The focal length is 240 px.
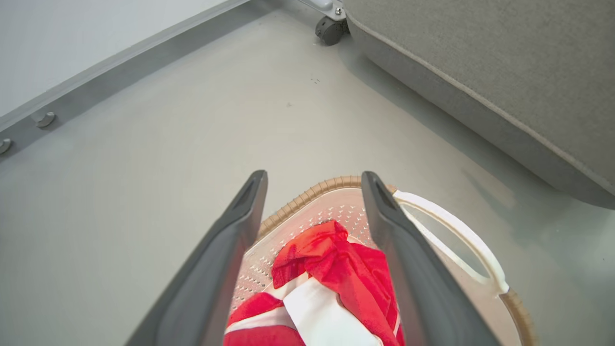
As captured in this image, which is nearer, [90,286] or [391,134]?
[90,286]

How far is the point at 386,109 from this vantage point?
0.446 metres

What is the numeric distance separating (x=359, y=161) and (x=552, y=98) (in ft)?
0.799

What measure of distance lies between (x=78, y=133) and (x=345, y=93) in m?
0.494

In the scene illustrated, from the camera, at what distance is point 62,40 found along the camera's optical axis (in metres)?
0.337

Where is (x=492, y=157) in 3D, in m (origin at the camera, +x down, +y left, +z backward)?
(-0.015, -0.314, -0.393)

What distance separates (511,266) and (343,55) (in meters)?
0.473

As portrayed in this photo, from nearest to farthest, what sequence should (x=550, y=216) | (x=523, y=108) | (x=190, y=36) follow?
(x=523, y=108)
(x=550, y=216)
(x=190, y=36)

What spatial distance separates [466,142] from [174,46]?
62.0cm

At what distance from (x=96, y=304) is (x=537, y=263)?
59.0 centimetres

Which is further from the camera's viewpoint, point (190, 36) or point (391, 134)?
point (190, 36)

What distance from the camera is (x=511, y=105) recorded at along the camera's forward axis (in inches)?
11.30

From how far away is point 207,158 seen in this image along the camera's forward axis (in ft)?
1.273

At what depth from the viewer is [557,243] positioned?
31.9 cm

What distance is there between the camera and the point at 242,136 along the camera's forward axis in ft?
1.344

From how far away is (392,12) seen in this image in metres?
0.335

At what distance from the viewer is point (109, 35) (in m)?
0.378

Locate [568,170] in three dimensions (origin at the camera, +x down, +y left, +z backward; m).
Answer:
(0.005, -0.329, -0.281)

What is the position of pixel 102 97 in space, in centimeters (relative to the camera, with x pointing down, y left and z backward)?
(-13.5, 39.9, -44.3)

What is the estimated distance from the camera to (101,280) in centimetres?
30.1

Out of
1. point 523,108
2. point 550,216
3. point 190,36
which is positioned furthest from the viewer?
point 190,36

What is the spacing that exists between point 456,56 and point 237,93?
1.187 ft
